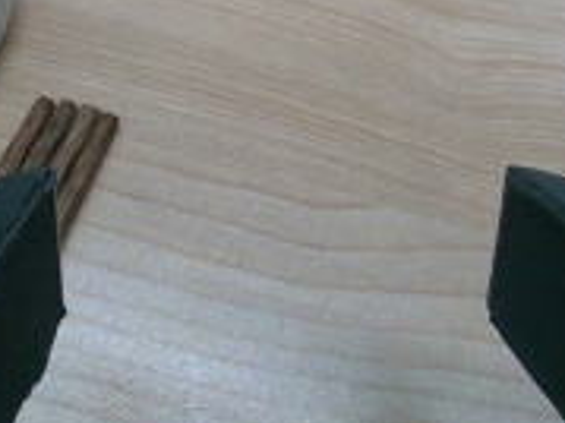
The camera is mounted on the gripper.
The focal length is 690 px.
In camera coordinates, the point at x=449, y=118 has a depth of 7 in.
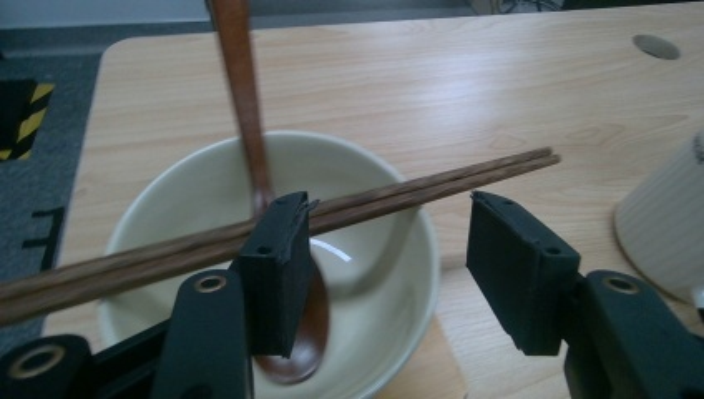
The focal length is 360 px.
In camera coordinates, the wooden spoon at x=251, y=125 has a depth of 6 in.
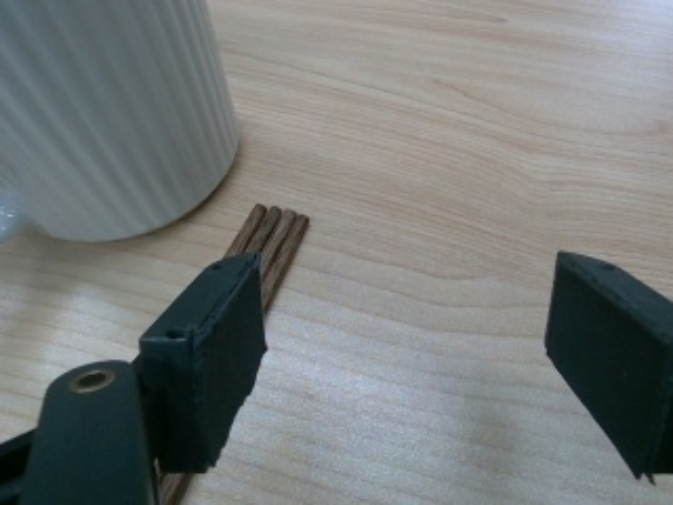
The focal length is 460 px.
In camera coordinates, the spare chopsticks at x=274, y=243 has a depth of 6 in.
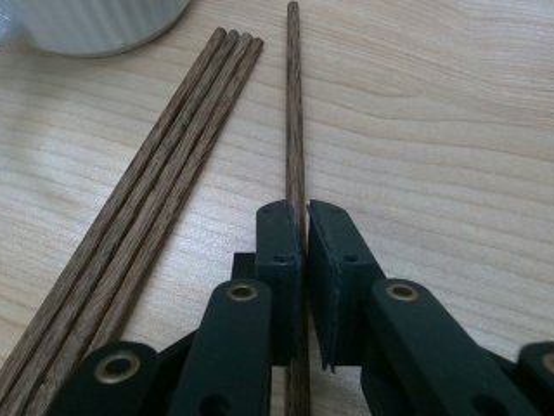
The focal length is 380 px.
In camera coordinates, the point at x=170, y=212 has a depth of 5 in.
